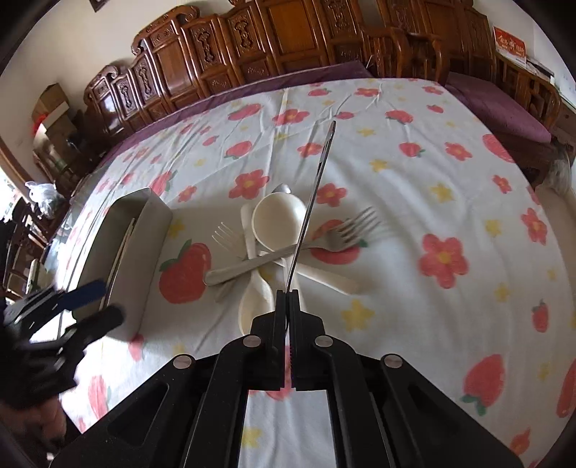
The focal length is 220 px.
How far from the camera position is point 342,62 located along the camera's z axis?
0.799m

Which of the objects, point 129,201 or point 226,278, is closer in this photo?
point 226,278

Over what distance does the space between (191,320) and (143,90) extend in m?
1.558

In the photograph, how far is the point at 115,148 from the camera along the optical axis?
1.177 meters

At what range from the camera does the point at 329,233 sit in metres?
0.212

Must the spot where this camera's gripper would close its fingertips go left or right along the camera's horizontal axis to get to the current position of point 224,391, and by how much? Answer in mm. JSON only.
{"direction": "left", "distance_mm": 19}

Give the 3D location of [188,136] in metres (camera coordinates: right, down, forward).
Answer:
(-0.232, -0.251, 0.447)

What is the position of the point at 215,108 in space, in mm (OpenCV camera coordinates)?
(-194, -368, 505)

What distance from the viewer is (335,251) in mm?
202

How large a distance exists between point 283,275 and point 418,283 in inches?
4.85

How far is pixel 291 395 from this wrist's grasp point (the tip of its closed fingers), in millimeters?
86

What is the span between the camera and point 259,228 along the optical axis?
8.62 inches

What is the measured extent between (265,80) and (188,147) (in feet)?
2.507

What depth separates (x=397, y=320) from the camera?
0.510ft

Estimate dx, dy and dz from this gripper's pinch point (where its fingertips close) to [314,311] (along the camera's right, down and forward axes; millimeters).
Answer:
(22, 21, 50)

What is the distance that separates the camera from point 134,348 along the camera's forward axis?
199 mm

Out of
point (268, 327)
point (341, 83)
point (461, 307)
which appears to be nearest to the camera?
point (268, 327)

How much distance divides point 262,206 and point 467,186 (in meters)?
0.247

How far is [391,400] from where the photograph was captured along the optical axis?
0.050 meters

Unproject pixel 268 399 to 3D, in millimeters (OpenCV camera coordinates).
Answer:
(-15, 127, 148)

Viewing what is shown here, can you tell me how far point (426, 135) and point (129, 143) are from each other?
5.077 ft

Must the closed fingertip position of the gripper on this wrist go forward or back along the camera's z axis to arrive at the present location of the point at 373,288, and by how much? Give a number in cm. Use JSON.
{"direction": "forward", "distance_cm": 4.6}

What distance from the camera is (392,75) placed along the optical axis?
510 mm

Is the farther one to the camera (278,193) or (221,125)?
(221,125)

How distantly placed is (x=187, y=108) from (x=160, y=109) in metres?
0.295

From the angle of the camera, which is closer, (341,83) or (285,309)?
(285,309)

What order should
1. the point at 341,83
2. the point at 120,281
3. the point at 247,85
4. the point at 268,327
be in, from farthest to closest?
the point at 247,85 → the point at 341,83 → the point at 120,281 → the point at 268,327
